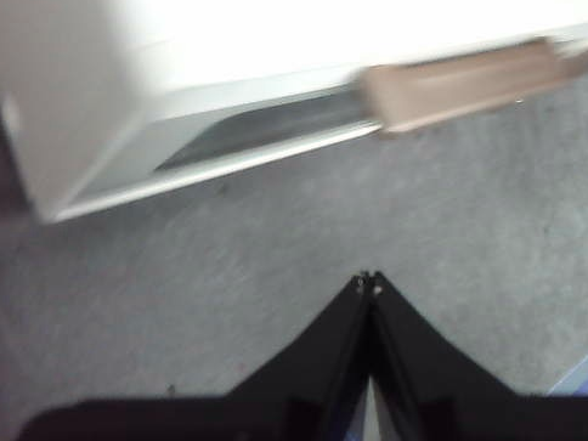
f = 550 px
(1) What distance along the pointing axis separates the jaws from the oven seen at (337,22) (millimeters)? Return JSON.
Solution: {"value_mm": 82}
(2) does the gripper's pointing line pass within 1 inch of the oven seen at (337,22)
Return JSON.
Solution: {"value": false}
